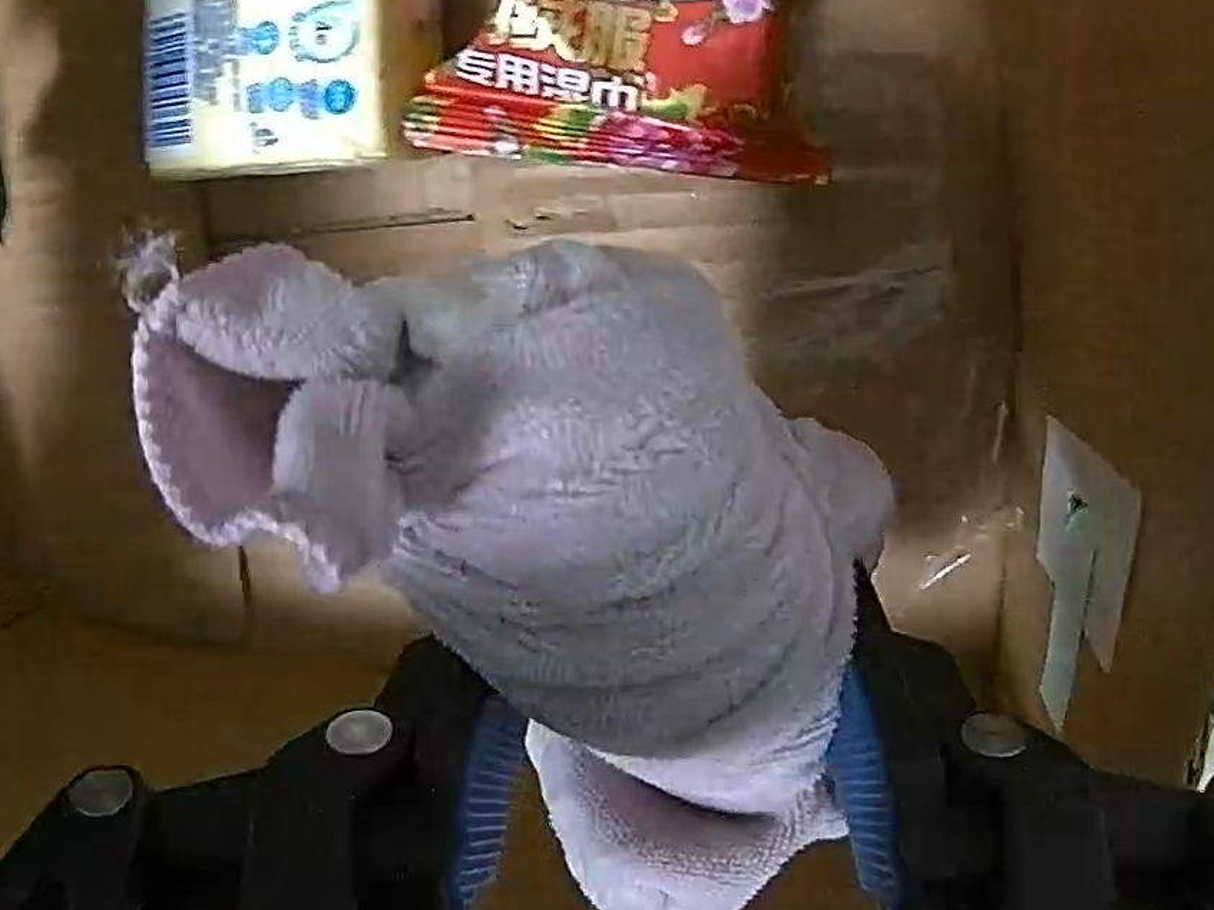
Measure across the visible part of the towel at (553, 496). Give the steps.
Actual span ≈ 4.3 cm
Opposite edges: (431, 630), (722, 313)
Apparent span = √((722 - 431)² + (630 - 313)²) = 430 px
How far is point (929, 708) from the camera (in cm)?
8.1
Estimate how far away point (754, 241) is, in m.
0.183
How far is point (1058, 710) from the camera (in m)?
0.135
